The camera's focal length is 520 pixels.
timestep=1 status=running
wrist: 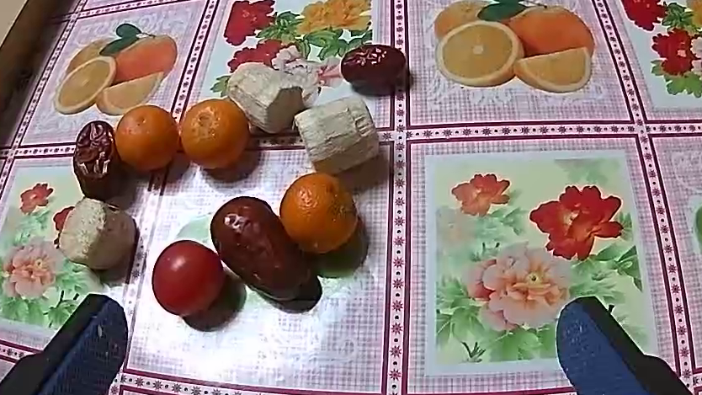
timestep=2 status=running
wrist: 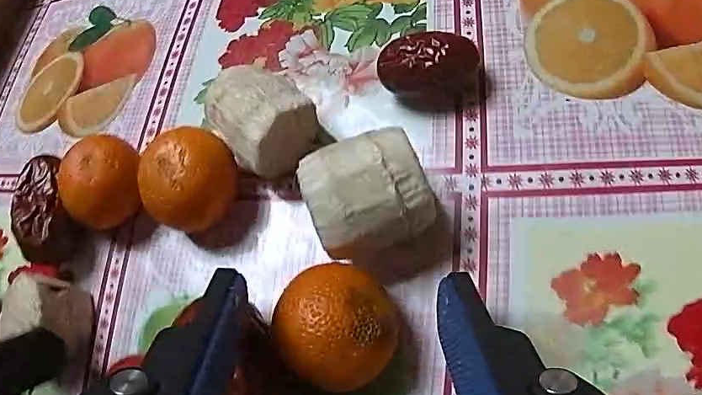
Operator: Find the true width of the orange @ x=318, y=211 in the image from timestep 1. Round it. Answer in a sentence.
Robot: It measures about 3 cm.
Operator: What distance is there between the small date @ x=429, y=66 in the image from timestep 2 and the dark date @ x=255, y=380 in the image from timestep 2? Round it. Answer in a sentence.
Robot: It comes to 10 cm.
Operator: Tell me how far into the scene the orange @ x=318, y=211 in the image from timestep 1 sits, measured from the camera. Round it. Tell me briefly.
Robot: About 20 cm from the camera.
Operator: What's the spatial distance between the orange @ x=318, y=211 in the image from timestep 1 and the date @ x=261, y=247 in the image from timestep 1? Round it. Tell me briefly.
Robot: Close to 3 cm.
